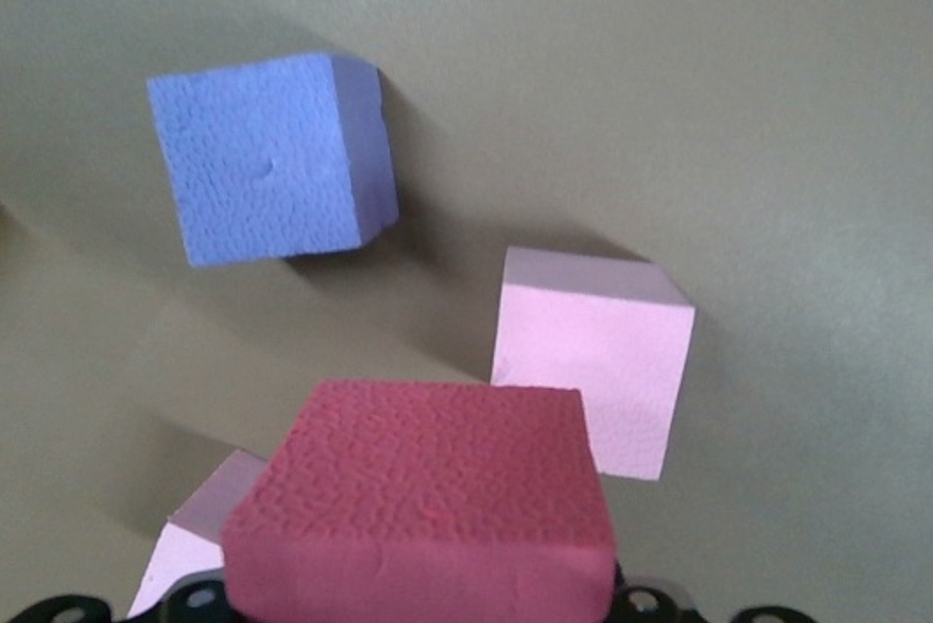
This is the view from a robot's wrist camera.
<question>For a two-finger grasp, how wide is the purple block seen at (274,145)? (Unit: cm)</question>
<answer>7.5 centimetres or so.</answer>
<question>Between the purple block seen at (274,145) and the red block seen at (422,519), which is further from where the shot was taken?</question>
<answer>Farther: the purple block</answer>
